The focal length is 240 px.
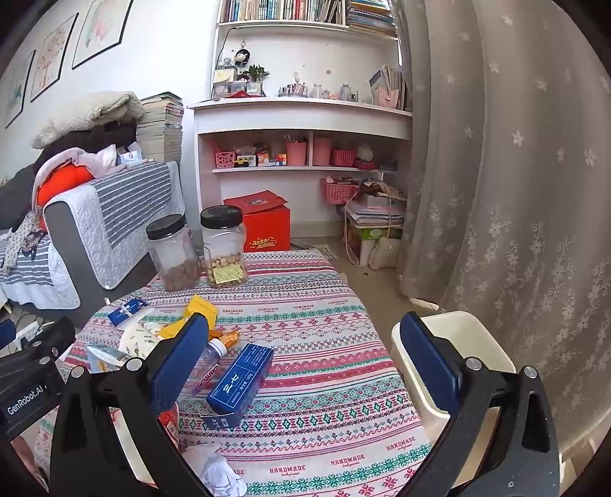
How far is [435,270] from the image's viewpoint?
30.41 inches

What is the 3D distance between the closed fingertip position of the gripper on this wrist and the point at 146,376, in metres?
0.090

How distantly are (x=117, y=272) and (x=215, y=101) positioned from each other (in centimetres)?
66.0

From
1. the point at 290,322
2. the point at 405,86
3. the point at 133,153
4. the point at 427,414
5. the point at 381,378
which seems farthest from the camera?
the point at 405,86

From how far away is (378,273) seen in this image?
107.6 centimetres

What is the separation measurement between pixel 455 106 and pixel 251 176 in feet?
3.446

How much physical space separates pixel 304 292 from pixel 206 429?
1.130ft

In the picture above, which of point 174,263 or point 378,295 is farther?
point 378,295

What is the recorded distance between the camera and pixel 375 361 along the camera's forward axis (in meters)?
0.337

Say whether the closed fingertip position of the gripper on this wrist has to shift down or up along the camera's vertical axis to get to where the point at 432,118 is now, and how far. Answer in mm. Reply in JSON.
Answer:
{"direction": "up", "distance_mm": 475}

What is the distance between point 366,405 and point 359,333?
0.472 ft

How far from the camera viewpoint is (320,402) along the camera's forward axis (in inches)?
10.85

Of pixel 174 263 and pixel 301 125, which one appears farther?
pixel 301 125

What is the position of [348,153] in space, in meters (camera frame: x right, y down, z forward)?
(0.216, -0.493, 1.124)

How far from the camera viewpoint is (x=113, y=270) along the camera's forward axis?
54.4cm

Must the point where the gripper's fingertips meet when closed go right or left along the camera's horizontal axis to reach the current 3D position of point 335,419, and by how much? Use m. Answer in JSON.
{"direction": "right", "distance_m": 0.037}

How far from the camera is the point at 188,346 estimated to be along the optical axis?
8.7 cm

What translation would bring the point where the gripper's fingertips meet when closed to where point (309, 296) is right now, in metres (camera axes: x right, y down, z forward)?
(0.007, 0.063, 0.364)

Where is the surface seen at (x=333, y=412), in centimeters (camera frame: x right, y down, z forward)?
(3.7, 21.8, 25.9)

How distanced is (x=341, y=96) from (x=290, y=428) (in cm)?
131.2

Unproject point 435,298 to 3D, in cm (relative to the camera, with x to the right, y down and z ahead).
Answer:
(51.2, 19.1, 81.4)

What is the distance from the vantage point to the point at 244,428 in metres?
0.230

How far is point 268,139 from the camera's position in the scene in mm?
1131

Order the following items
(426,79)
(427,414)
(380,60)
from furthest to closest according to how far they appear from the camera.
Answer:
1. (380,60)
2. (426,79)
3. (427,414)

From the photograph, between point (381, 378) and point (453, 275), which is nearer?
point (381, 378)

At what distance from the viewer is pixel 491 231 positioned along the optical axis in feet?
1.536

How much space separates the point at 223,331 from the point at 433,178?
0.767 m
